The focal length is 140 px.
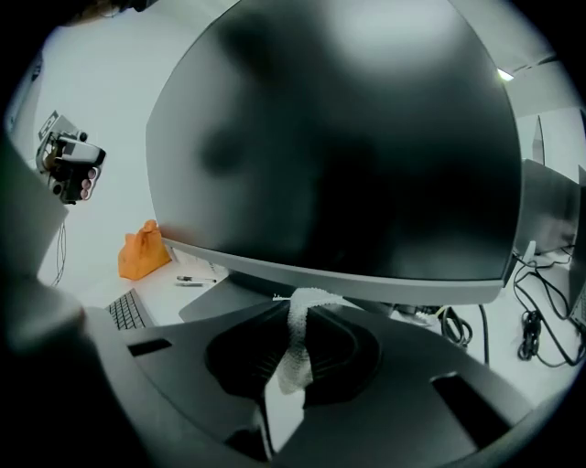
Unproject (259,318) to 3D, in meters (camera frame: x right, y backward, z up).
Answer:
(-0.022, -0.077, -0.053)

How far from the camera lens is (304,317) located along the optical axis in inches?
3.60

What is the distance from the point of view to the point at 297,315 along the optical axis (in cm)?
9.2

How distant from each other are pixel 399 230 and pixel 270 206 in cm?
7.3

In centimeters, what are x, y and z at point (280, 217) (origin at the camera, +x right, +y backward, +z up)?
(-0.9, -8.5, 1.0)

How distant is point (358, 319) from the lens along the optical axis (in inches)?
2.86

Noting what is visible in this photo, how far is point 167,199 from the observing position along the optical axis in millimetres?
178

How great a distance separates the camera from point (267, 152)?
7.8 cm

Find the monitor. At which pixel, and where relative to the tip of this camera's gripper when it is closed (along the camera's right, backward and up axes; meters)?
[338,136], offset (0.028, 0.048, 0.100)

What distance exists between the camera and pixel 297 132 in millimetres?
66

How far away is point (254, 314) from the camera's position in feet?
0.26

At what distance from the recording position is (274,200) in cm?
8.4
